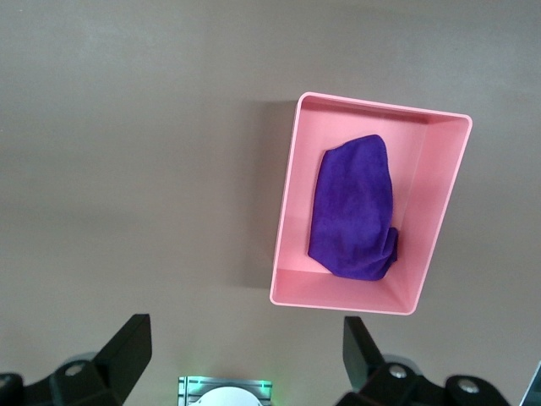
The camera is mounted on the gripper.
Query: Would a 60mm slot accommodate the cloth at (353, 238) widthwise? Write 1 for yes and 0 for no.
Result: 0
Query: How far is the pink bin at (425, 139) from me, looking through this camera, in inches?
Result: It's roughly 21.2in from the lens.
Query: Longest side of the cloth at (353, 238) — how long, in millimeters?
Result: Roughly 254mm at its longest.
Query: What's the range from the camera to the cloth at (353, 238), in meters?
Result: About 0.573m.
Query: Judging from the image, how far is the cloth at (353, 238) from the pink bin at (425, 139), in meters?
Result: My estimate is 0.203m.
